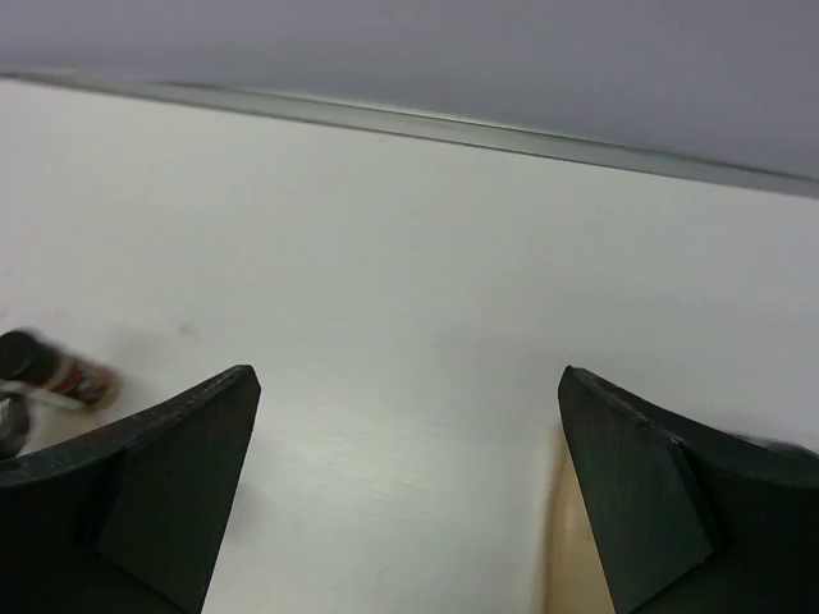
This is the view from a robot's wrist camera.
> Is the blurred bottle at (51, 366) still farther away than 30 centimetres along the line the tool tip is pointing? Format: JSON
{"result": false}
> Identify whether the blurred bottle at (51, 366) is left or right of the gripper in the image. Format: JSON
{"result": "left"}
